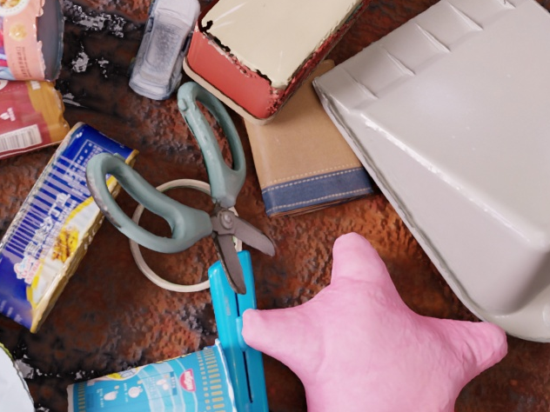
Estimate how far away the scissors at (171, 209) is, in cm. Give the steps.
Opposite edges: (189, 82), (244, 293)
Actual span across the line of sight ≈ 15.4 cm
Apparent span = √((244 − 189)² + (293 − 82)²) = 218 px
Focal length ≈ 800 px
Depth = focal length × actual span / apparent span = 800 × 15.4 / 218 = 56.5 cm
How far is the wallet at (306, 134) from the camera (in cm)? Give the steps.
Opposite edges: (320, 63), (363, 197)
Actual span across the line of sight ≈ 11.0 cm
Apparent span = √((363 − 320)² + (197 − 63)²) = 141 px
Depth = focal length × actual span / apparent span = 800 × 11.0 / 141 = 62.4 cm
